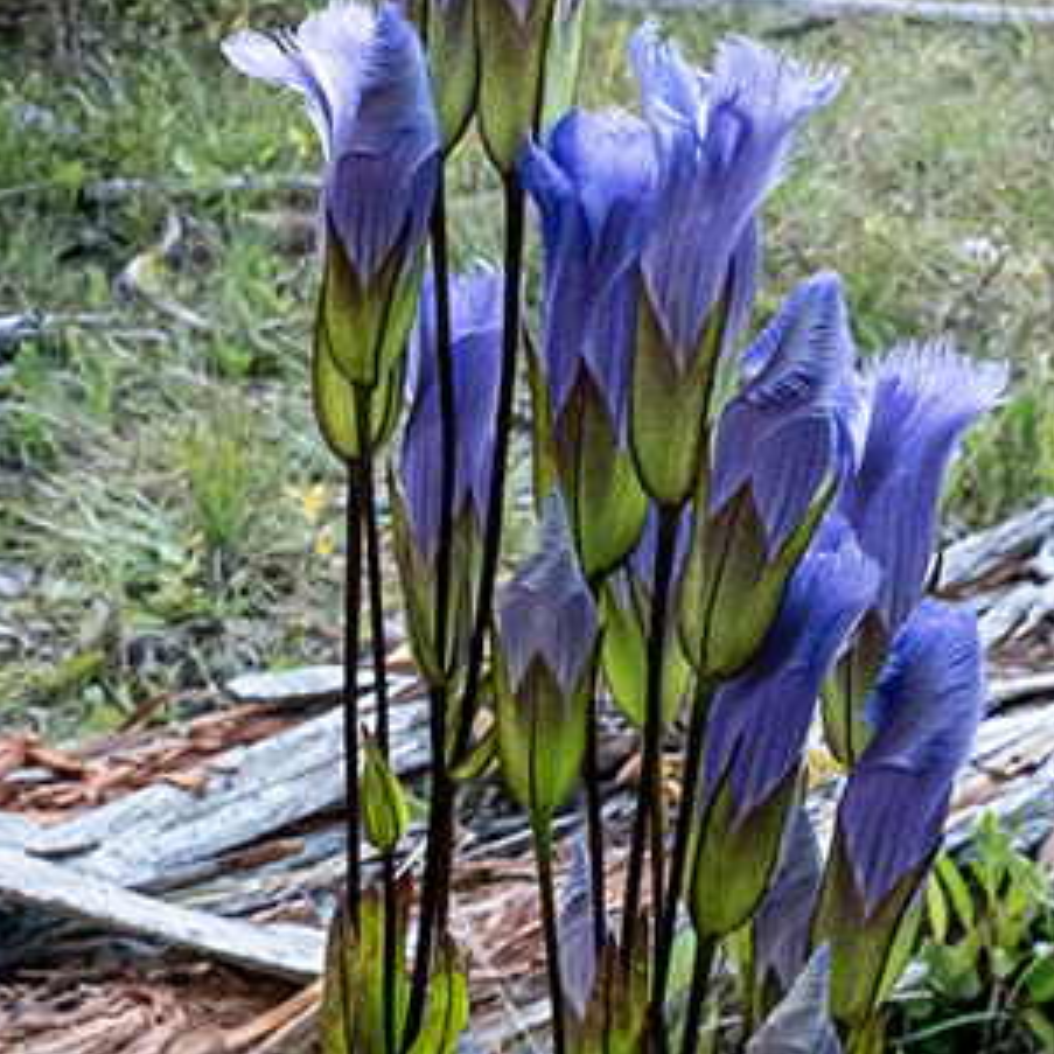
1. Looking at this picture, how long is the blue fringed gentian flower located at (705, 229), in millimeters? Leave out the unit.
51
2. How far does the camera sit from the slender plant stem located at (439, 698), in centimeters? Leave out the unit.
23.6
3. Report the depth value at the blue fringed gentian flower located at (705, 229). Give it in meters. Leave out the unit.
0.204
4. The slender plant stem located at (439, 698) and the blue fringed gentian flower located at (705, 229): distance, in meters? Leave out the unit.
0.072
